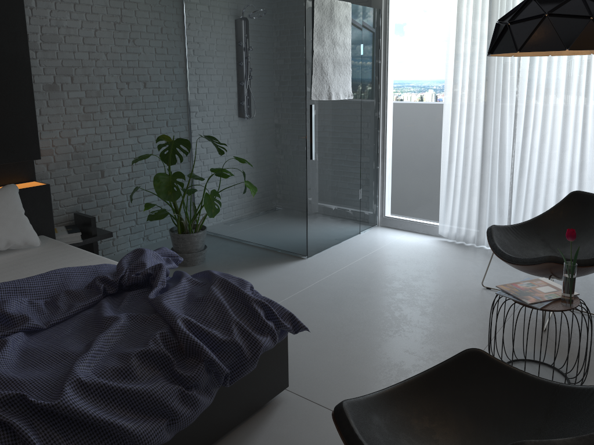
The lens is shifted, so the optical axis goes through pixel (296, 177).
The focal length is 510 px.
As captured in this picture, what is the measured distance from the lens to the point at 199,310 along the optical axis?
2.01 m

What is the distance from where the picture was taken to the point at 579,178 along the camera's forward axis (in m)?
3.90

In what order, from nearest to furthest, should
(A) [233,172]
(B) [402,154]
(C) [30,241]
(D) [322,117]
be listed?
(C) [30,241] < (D) [322,117] < (A) [233,172] < (B) [402,154]

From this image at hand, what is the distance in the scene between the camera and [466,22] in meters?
4.26

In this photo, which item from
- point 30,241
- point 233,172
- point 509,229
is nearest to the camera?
point 30,241

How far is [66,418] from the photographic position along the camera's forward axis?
5.00 ft

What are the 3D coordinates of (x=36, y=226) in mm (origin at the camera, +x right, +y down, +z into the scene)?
(-1808, 348, 3560)

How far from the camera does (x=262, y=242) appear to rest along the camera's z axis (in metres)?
4.56

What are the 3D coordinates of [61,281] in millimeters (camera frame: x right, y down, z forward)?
(-1081, 480, 2350)

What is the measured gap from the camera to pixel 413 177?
493 centimetres

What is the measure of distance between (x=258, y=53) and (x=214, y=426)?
298 cm

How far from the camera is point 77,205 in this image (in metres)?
4.10

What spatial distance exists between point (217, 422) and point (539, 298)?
1551 mm

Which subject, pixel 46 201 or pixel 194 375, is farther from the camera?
pixel 46 201

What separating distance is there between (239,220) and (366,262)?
4.08ft

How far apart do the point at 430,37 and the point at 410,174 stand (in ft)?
4.18

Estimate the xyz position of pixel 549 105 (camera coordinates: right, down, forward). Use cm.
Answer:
(197, -55, 399)

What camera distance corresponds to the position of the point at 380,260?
420 cm

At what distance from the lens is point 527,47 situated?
2.07 meters

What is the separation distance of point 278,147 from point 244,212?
748 mm

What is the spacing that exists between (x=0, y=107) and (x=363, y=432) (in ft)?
10.2

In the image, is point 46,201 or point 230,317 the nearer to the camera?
point 230,317

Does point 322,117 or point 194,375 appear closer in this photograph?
point 194,375
